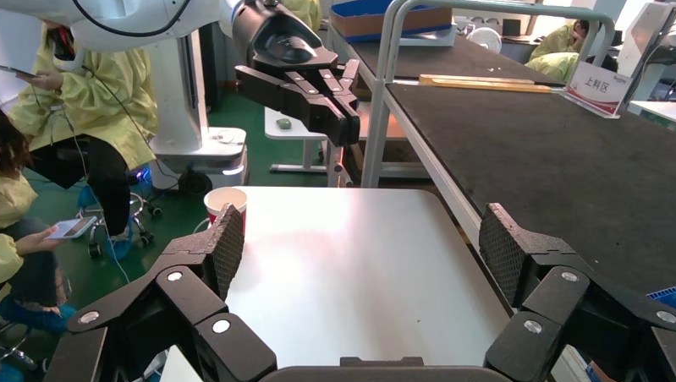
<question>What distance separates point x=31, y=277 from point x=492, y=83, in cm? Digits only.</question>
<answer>150.4</answer>
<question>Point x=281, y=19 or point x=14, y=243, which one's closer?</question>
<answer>point x=281, y=19</answer>
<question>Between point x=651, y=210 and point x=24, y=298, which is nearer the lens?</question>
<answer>point x=651, y=210</answer>
